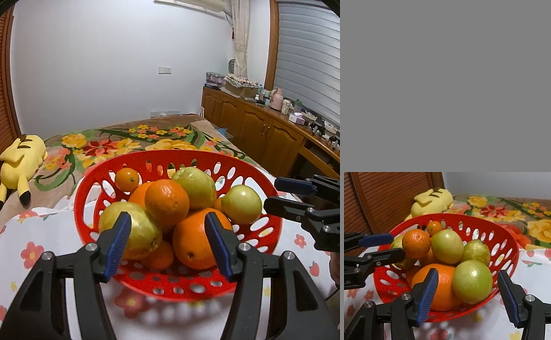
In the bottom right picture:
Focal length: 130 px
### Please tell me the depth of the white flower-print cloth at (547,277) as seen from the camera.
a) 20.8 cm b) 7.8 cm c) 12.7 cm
a

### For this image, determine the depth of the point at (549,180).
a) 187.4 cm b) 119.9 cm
b

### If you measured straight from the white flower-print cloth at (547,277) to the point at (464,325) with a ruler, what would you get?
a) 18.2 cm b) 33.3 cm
a

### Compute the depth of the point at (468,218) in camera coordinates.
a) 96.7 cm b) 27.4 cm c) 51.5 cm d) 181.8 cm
b

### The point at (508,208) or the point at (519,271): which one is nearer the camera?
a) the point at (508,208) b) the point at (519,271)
b

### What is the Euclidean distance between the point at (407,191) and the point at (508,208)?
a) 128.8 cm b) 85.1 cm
b

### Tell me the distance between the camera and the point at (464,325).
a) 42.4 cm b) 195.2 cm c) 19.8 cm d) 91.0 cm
c

